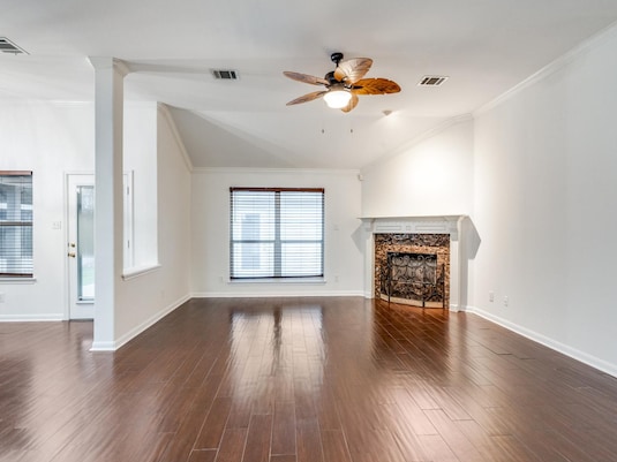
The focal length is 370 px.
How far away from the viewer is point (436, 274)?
5873mm

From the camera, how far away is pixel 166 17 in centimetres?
310

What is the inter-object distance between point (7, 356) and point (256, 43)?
388 cm

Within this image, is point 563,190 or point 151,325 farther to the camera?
point 151,325

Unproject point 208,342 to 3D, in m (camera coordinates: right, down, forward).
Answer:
(-1.11, 1.24, 4.17)

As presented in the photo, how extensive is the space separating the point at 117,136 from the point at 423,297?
4.81m

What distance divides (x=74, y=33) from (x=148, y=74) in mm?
902

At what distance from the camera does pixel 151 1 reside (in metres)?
2.88

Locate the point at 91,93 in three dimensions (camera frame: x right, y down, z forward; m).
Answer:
(-2.73, -1.73, 4.85)

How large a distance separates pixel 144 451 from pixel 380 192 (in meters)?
5.53

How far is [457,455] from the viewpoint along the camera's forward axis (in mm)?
2002

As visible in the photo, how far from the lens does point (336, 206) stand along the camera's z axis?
7.18 metres

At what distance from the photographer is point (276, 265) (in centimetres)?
716

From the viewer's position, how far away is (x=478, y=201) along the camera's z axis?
533cm

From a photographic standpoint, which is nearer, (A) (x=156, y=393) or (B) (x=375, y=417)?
(B) (x=375, y=417)

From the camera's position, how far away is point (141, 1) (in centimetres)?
288

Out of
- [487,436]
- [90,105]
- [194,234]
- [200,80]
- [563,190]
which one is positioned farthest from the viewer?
[194,234]

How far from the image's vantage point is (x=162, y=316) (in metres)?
5.35

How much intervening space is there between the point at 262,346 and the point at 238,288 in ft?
10.3

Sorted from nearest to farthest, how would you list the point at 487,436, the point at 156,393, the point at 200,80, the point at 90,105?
1. the point at 487,436
2. the point at 156,393
3. the point at 200,80
4. the point at 90,105

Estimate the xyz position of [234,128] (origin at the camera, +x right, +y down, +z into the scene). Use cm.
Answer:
(-115, -161, 593)

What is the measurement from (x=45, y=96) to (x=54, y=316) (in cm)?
292

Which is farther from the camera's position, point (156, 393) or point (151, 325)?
point (151, 325)
